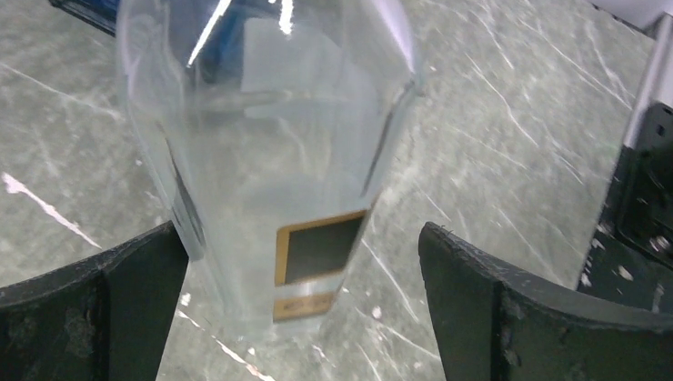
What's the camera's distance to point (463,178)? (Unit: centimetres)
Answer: ~37.0 centimetres
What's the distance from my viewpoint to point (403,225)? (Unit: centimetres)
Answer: ~33.8 centimetres
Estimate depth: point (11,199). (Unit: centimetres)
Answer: ~28.5 centimetres
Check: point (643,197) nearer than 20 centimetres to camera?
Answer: no
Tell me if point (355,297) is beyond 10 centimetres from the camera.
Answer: yes
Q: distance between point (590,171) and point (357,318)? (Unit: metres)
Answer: ~0.286 metres
